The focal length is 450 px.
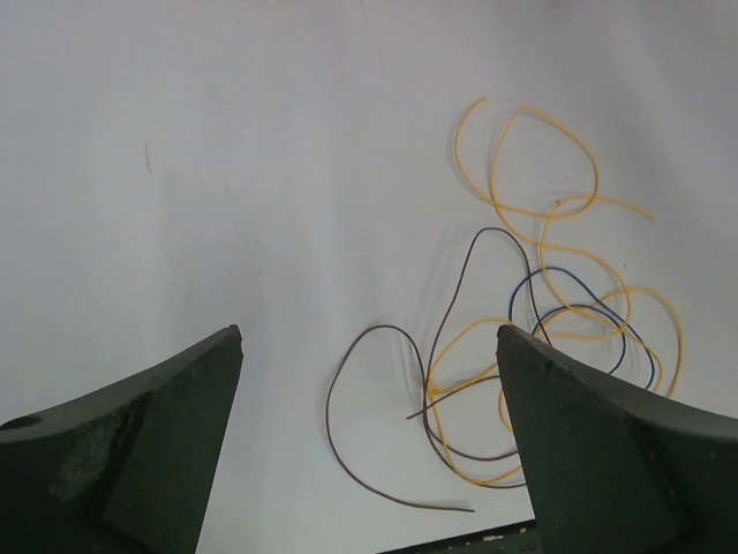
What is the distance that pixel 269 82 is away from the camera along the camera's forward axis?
1.209 ft

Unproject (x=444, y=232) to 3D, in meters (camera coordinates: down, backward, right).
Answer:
(-0.039, -0.370, 0.059)

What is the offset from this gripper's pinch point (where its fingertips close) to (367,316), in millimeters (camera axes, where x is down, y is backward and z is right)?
(10, -200, -3)

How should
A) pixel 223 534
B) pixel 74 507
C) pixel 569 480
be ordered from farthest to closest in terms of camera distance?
pixel 223 534, pixel 569 480, pixel 74 507

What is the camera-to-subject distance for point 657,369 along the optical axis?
378mm

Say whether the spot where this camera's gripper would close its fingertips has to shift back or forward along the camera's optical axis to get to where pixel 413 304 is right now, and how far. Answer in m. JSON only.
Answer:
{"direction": "forward", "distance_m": 0.207}

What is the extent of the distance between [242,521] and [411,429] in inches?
5.34

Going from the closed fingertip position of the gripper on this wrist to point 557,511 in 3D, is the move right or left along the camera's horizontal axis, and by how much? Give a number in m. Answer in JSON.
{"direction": "right", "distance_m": 0.044}

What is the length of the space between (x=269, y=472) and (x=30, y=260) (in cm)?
22.9

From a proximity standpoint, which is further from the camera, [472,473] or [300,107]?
[300,107]

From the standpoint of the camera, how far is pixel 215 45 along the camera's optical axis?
0.367 m

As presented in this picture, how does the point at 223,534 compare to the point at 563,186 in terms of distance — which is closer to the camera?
the point at 223,534

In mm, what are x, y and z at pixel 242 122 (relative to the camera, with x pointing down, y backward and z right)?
(-126, -360, -104)

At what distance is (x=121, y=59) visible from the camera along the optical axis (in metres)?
0.354

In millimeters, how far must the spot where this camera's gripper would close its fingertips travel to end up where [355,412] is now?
205

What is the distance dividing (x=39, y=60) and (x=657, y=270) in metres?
0.534

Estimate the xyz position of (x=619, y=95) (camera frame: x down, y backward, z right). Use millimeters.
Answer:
(-173, -415, 230)

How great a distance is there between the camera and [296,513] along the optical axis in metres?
0.321

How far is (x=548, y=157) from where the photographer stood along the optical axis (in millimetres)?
394

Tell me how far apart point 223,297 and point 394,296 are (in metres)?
0.131

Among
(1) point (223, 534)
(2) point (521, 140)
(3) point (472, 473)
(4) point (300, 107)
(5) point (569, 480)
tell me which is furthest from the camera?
(2) point (521, 140)

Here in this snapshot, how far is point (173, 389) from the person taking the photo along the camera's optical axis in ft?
0.322

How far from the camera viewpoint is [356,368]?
342 mm

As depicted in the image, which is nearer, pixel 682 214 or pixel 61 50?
pixel 61 50

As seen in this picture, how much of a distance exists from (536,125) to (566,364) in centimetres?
34.6

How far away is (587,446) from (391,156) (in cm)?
31.7

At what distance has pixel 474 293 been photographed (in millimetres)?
365
